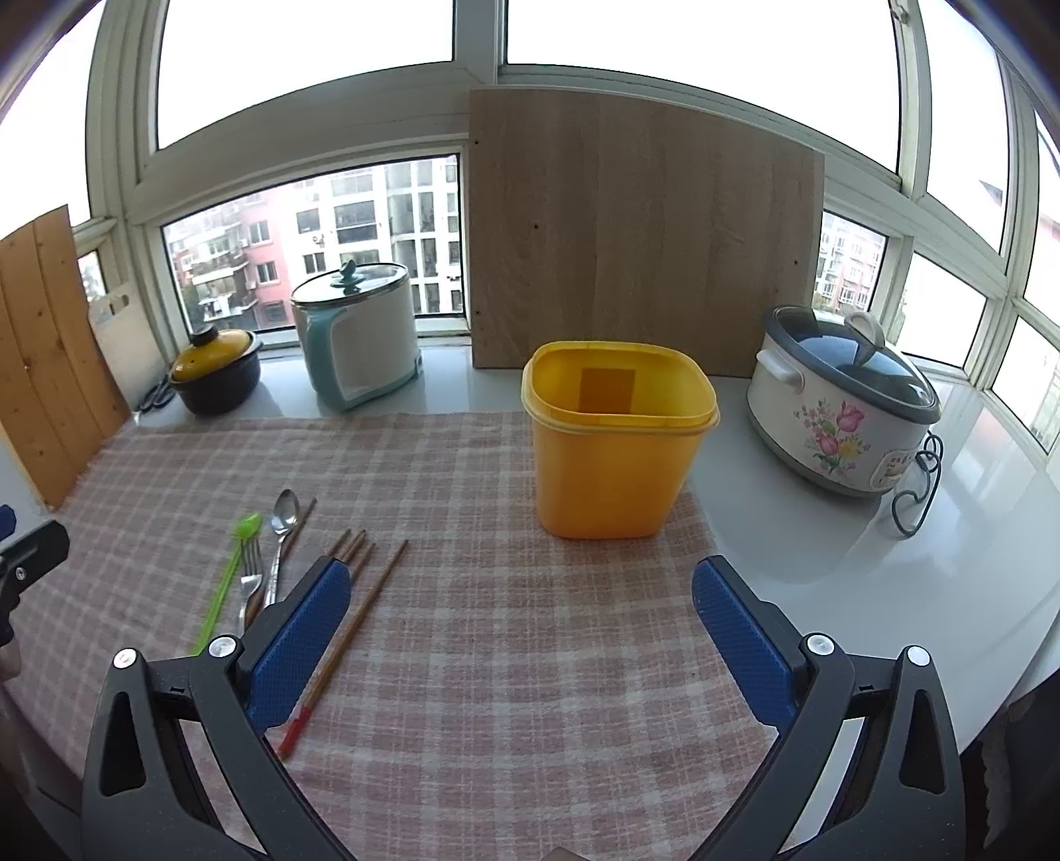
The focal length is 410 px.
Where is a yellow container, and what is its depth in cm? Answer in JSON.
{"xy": [601, 482], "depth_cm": 29.7}
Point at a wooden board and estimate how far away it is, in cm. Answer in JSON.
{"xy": [620, 219], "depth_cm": 47.9}
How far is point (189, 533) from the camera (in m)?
0.33
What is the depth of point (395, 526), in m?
0.36
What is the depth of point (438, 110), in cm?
41.5
